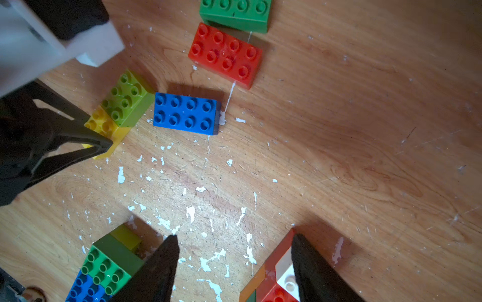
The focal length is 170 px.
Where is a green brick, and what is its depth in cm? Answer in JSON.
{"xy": [236, 13], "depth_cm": 15.1}
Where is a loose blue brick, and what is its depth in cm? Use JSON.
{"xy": [186, 113], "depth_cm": 16.8}
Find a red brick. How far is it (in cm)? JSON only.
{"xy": [226, 54], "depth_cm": 15.7}
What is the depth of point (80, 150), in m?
0.18
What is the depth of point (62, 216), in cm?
23.1
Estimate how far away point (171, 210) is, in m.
0.20
